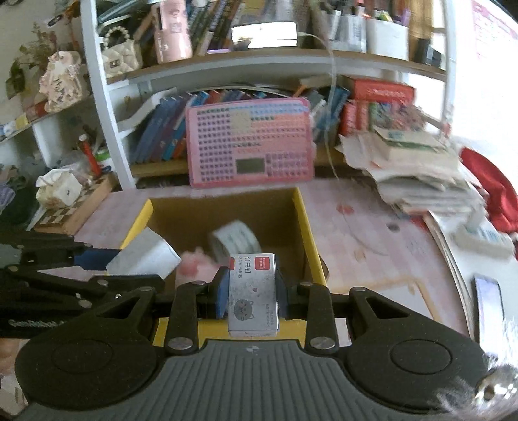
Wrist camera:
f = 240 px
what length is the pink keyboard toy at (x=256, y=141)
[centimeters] ~31.9 centimeters.
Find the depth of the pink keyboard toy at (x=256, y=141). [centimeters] ~58.5 centimeters.
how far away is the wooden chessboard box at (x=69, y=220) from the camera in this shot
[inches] ~19.0 inches.
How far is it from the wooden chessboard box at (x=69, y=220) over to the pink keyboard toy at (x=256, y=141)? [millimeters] ~517 millimeters.
